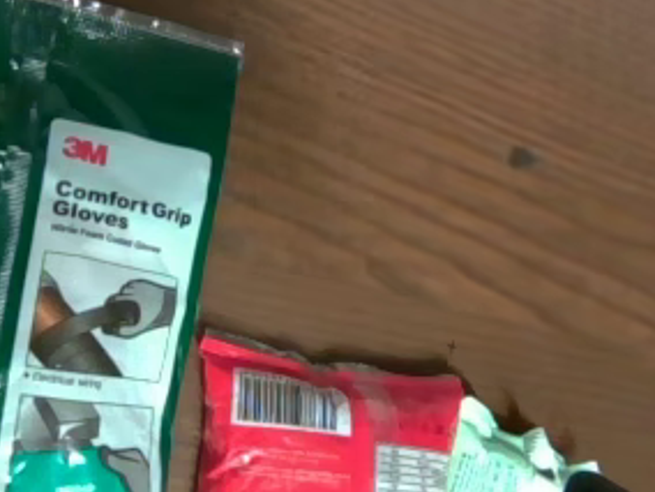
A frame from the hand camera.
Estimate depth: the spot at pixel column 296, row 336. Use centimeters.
30.1 cm
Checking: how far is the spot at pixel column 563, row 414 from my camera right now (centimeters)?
36.5 cm
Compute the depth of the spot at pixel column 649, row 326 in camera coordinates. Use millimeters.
397 mm
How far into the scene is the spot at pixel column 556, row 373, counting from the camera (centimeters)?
36.5 cm
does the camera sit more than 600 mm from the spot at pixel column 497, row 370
no
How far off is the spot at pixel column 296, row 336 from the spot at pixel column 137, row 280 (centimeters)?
7.3 cm
